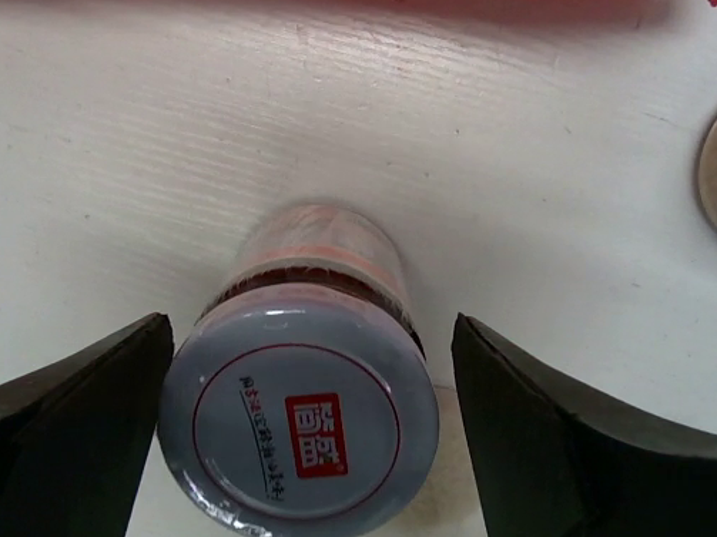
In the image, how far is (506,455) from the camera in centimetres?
10.2

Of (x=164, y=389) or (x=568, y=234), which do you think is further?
(x=568, y=234)

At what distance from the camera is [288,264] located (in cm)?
12.7

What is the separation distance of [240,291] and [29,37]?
5.05 inches

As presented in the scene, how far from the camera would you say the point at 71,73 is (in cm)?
18.0

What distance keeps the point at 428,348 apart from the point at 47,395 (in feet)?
0.49

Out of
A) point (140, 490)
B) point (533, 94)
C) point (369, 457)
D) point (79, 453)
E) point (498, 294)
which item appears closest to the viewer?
point (79, 453)

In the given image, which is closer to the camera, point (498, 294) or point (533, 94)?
point (533, 94)

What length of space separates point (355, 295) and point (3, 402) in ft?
0.22

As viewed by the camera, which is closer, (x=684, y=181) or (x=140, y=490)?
(x=684, y=181)

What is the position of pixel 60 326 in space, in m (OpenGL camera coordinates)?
(-0.115, -0.023, -0.209)

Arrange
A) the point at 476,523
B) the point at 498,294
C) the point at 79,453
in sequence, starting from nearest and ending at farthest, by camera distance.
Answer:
the point at 79,453 < the point at 476,523 < the point at 498,294

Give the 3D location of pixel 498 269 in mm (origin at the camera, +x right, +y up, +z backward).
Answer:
(51, -1, -206)

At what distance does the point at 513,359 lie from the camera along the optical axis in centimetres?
11.0

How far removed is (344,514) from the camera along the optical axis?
0.12 metres

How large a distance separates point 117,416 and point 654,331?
192 mm

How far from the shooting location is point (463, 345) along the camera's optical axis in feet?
0.45

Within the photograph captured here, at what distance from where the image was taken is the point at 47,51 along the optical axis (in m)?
0.18

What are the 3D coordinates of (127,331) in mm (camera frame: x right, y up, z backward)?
(-53, -14, -126)

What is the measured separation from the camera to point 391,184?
0.20 m

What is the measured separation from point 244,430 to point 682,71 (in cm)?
17.7

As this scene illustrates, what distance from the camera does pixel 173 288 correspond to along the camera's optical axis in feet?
0.67

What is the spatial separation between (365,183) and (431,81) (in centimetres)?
4.0
